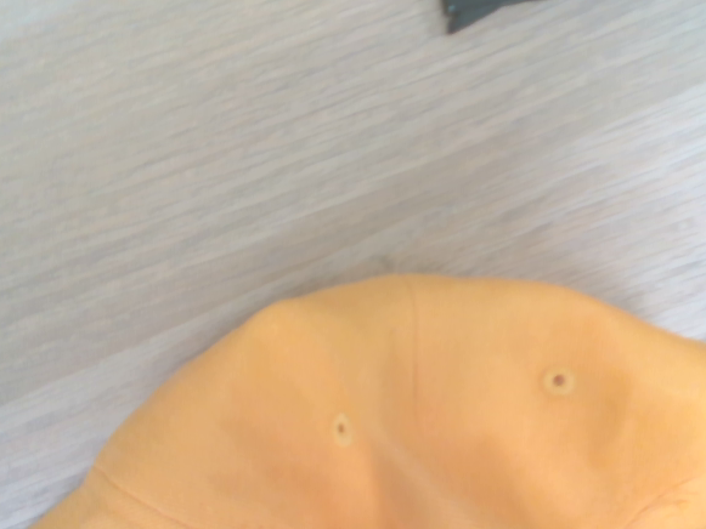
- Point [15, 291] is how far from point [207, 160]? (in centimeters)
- Roughly 6.7 centimetres.
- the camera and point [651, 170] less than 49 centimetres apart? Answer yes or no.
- Yes
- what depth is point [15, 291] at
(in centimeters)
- I'd say 21.3 centimetres.
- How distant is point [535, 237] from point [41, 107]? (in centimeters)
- 14.2 centimetres or so.
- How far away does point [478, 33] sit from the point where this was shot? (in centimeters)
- It's 20.3 centimetres away.
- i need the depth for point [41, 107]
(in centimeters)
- It's about 20.4 centimetres away.
